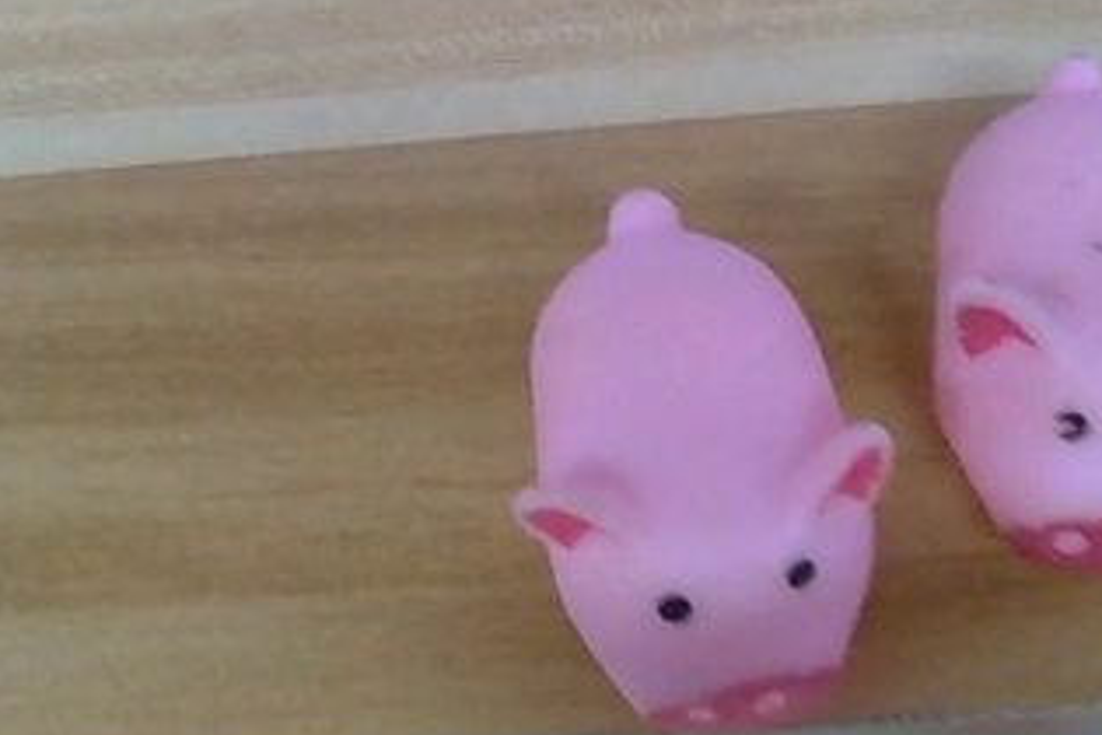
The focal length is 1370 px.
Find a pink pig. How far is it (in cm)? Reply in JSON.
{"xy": [701, 505], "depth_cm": 11.7}
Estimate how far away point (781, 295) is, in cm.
12.9
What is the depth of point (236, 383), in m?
0.16
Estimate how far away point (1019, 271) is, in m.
0.13
